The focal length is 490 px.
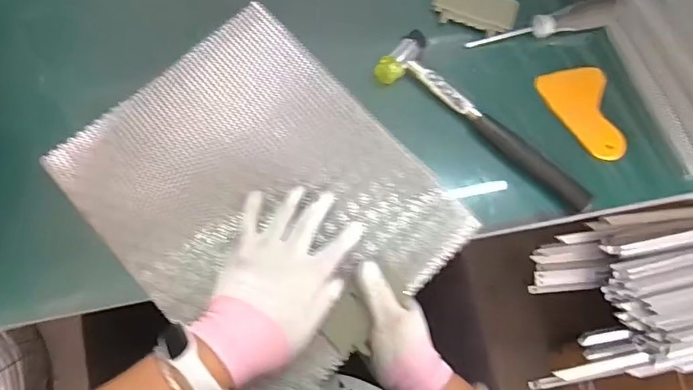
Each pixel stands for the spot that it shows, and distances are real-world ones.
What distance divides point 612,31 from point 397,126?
10.02 inches

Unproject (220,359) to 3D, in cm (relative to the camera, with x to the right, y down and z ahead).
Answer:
(-9.8, 12.8, 37.1)

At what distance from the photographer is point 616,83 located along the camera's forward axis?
1.907 feet

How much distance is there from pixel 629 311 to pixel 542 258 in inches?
4.48

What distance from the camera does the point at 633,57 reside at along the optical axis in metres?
0.554

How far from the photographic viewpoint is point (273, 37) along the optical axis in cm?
50.6

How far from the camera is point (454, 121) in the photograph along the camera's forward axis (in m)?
0.512

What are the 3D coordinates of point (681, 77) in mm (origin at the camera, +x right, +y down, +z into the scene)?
(330, -118, 519)

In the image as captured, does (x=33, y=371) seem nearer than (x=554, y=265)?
No

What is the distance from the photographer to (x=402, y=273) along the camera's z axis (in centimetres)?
46.7

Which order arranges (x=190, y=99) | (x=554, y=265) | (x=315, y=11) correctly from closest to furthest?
(x=190, y=99) < (x=554, y=265) < (x=315, y=11)

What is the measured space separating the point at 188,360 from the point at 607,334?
0.565 metres

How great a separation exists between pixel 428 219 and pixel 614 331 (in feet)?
1.209

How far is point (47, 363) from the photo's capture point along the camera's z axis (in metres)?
0.979

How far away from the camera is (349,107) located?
1.657 feet

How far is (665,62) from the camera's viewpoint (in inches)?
20.83

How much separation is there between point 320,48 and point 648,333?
0.614 meters

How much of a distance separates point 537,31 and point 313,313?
1.231 ft

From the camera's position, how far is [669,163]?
545 millimetres

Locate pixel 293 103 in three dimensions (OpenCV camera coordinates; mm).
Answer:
(-57, -96, 506)

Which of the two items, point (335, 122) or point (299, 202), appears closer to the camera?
point (299, 202)

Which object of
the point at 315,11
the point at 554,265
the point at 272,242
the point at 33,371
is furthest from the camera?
the point at 33,371
